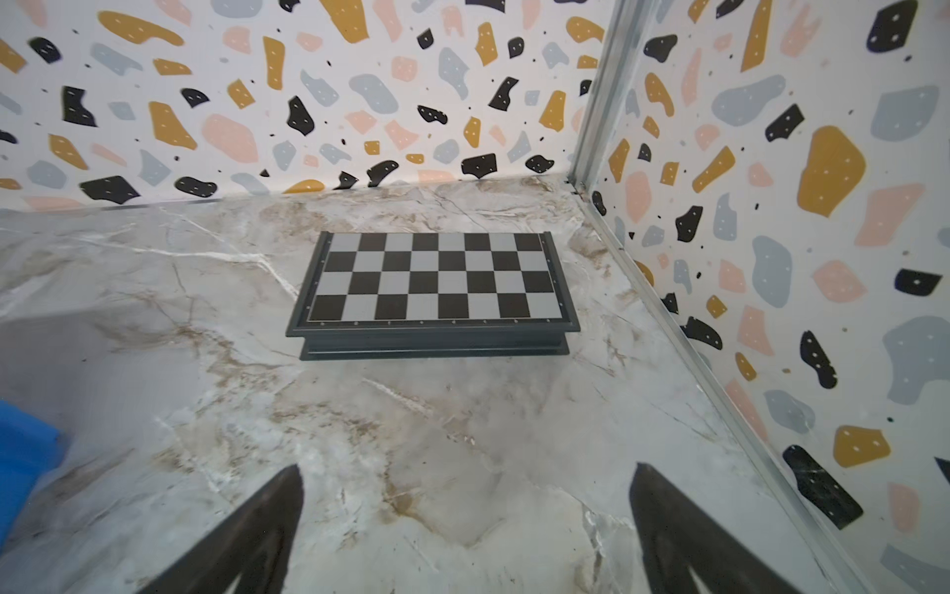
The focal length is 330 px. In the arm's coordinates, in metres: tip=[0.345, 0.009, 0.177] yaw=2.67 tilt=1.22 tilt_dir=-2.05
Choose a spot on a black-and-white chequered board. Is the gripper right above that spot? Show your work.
Black-and-white chequered board: at (470, 283)
Spot straight below the gripper: (456, 564)
Error right in the image ≈ 0.008 m
Error up in the image ≈ 0.195 m
Image right, in the arm's axes = (cos(yaw), sin(yaw)) = (cos(2.67), sin(2.67)) = (-0.891, 0.454)
Image up, in the arm's axes = (-sin(yaw), cos(yaw)) = (-0.454, -0.891)
Move = error right × image right + error up × image up = 0.008 × (-0.891, 0.454) + 0.195 × (-0.454, -0.891) = (-0.096, -0.170) m
New position = tip + move = (0.345, 0.009) + (-0.096, -0.170) = (0.249, -0.161) m
Distance to move = √((-0.096)² + (-0.170)²) = 0.195 m
Lined up (within 0.02 m)? 0.195 ≥ 0.02, so no
